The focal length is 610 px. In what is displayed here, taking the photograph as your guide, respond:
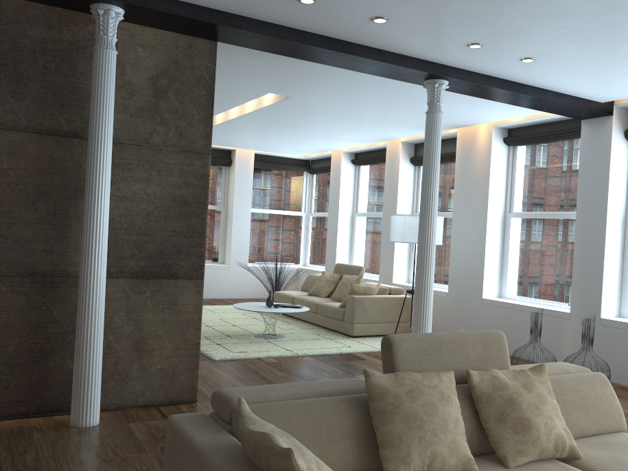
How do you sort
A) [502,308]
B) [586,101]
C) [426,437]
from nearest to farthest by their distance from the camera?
[426,437] → [586,101] → [502,308]

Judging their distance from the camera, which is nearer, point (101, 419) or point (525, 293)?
point (101, 419)

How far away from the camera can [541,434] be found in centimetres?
288

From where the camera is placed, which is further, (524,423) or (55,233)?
(55,233)

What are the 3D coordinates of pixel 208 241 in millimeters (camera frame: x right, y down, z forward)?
(-2135, 118, 12316)

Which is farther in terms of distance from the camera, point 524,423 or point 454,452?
point 524,423

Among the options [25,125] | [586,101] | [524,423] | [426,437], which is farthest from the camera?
[586,101]

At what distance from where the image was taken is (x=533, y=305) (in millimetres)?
7521

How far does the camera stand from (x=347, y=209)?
11.7m

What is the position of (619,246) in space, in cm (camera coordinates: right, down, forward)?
(340, 12, 675)

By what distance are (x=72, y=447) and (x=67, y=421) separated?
54cm

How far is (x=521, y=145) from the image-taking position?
8.11m

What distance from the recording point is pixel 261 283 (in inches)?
494

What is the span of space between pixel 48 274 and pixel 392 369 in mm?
2694

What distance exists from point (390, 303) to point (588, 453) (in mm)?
5535

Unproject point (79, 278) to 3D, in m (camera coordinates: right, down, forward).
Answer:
(-1.63, 0.30, 4.25)

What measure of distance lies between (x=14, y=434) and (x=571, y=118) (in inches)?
264

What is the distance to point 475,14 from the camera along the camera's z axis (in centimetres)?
421

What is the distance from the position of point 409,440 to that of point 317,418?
1.32 ft

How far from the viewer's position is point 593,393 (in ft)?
11.3

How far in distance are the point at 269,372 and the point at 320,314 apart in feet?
9.96

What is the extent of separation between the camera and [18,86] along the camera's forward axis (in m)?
4.21

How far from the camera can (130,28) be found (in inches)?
179
